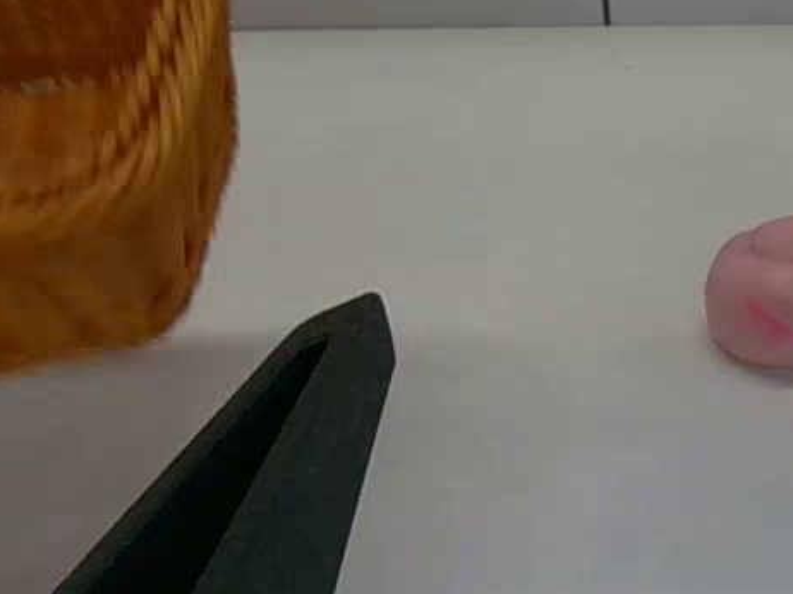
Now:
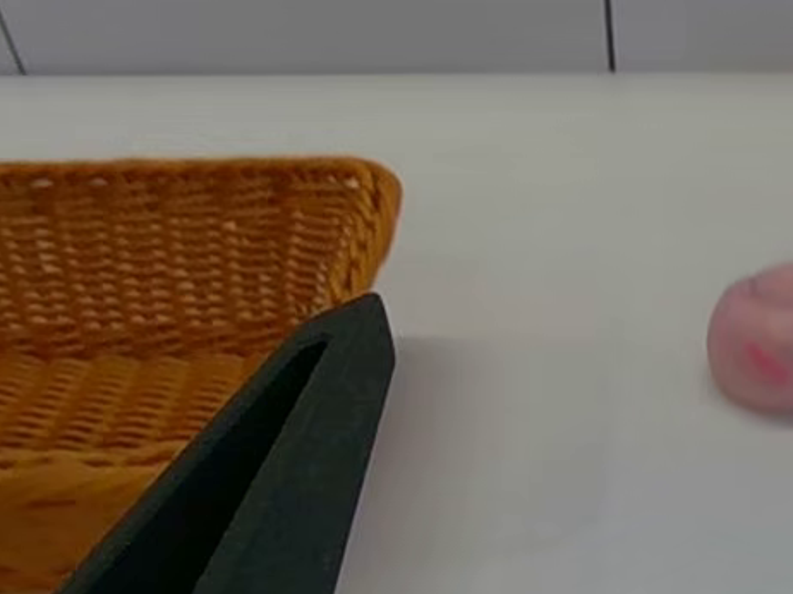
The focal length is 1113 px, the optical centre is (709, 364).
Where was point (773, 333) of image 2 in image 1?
[773, 289]
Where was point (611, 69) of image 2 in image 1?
[600, 23]
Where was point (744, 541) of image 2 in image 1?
[743, 505]
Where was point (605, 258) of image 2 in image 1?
[599, 216]
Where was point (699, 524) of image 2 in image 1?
[697, 488]
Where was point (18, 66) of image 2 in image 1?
out of view
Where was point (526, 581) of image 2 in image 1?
[518, 547]
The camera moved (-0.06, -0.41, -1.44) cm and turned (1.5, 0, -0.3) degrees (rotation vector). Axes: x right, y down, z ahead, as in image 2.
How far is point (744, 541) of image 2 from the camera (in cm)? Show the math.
Match in image 1: (743, 505)
Lens distortion: small
With the camera's turn undone = (743, 505) rotated by (-1.5, 0, 0.3) degrees = (742, 535)
Shift in y = 535 - 541 = -6 px, too small to triangulate
Depth by eye ≈ 38.3 cm
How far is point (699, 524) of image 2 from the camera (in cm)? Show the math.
Match in image 1: (697, 488)
Lens distortion: small
With the camera's turn undone = (697, 488) rotated by (-1.5, 0, 0.3) degrees = (696, 518)
Shift in y = 518 - 524 = -6 px, too small to triangulate
Depth by eye ≈ 38.9 cm
